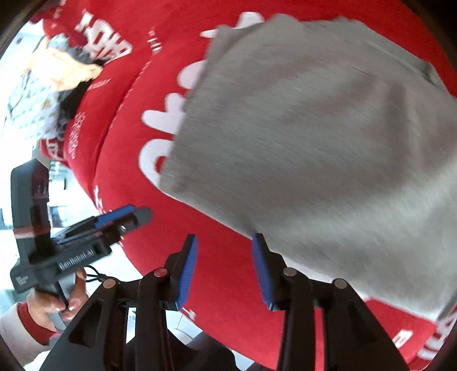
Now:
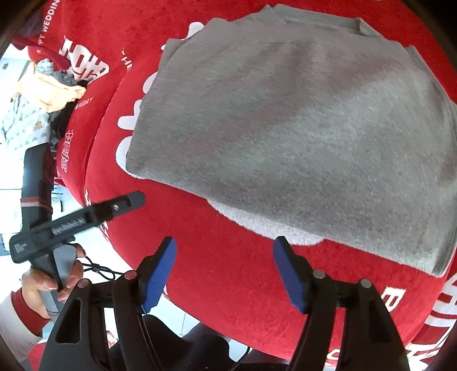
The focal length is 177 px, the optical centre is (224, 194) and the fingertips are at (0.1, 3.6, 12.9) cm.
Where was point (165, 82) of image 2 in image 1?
[222, 82]
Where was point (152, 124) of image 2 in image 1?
[202, 137]
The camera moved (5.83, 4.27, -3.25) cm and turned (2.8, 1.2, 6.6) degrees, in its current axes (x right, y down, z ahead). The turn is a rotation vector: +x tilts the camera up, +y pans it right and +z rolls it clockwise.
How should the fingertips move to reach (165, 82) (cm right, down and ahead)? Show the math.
Same point in image 1: (222, 82)
Lens distortion: too large to triangulate
Estimated depth ≈ 18.0 cm
Right of the camera ≈ -7.4 cm
Down from the camera ≈ -14.0 cm
From the fingertips = (right, down, depth) − fingertips = (-7.4, -14.0, 18.0) − (0.1, 3.6, 12.9) = (-7.5, -17.6, 5.1) cm
Would the fingertips close on that exact spot? no
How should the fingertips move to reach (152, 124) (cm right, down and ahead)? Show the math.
Same point in image 1: (202, 137)
Lens distortion: too large to triangulate
Estimated depth ≈ 19.0 cm
Right of the camera ≈ -8.7 cm
Down from the camera ≈ -8.5 cm
From the fingertips = (right, down, depth) − fingertips = (-8.7, -8.5, 19.0) − (0.1, 3.6, 12.9) = (-8.8, -12.1, 6.1) cm
Would the fingertips close on that exact spot? no
